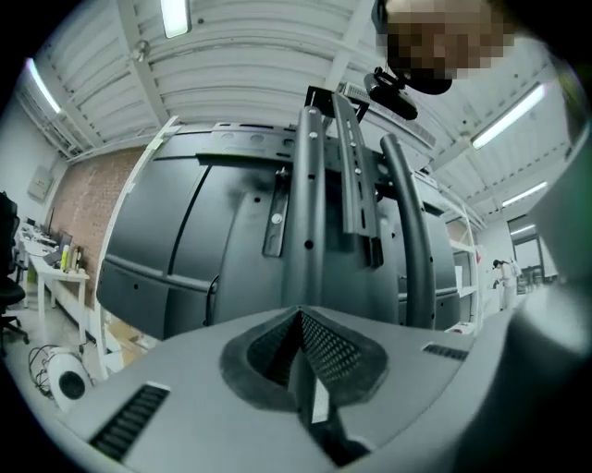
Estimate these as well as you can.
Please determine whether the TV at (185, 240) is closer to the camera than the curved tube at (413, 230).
no
